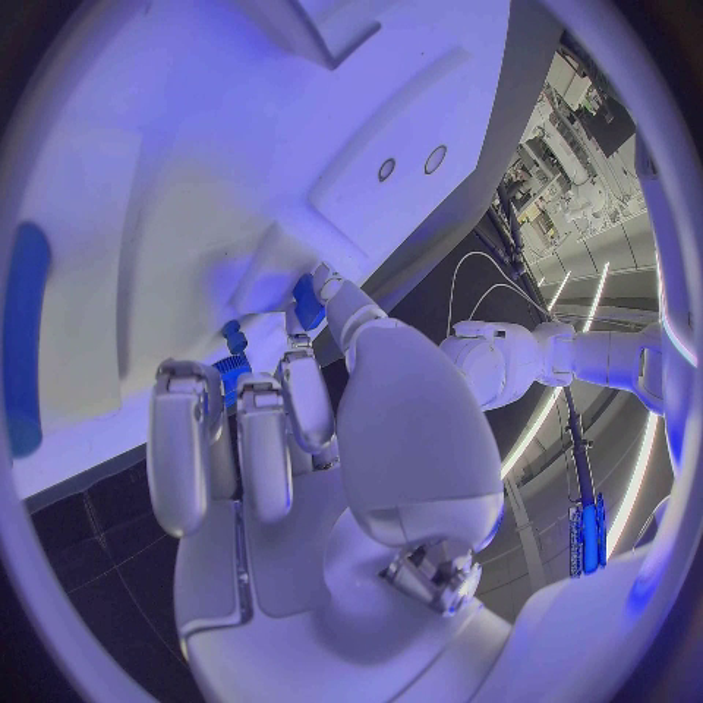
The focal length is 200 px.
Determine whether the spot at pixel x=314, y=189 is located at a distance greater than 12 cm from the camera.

No.

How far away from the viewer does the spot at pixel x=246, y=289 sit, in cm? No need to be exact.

It's about 10 cm away.

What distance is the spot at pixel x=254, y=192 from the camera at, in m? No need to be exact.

Roughly 0.07 m.

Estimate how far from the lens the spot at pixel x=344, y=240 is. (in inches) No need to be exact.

That's 5 in.

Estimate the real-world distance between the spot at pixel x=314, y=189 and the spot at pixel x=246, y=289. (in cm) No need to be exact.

My estimate is 6 cm.

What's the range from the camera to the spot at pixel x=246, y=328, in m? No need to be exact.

Roughly 0.14 m.

